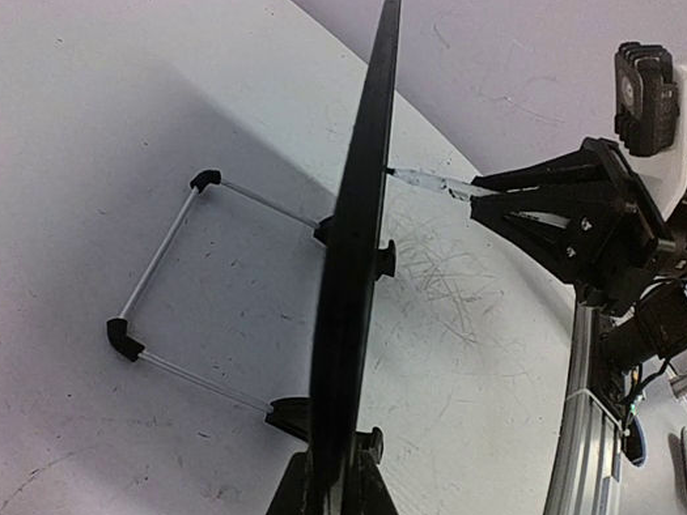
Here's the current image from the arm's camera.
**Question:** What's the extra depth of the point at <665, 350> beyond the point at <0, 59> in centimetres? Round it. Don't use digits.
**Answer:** Seventeen centimetres.

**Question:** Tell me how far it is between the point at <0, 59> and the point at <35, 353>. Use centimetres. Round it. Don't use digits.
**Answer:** Twenty-six centimetres.

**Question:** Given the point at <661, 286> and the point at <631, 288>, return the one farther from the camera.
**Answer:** The point at <661, 286>.

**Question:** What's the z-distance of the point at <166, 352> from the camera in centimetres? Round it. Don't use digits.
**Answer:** Twenty-three centimetres.

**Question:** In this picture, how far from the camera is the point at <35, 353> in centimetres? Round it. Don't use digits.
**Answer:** Nineteen centimetres.

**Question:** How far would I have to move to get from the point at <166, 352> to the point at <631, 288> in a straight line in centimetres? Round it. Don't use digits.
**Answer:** Twenty-six centimetres.

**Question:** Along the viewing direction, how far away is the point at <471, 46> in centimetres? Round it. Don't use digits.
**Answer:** Sixty-one centimetres.

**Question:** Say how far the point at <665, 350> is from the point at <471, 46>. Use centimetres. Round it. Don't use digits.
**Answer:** Fifty-one centimetres.

